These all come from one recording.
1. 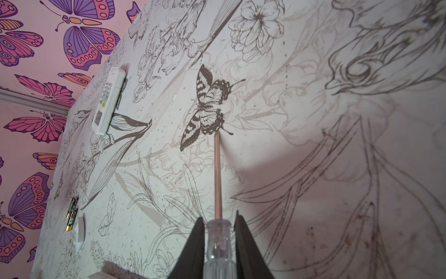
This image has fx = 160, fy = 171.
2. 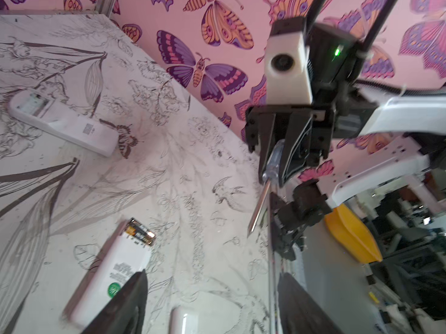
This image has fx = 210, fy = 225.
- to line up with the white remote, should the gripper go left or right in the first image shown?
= left
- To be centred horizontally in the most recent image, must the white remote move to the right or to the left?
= right
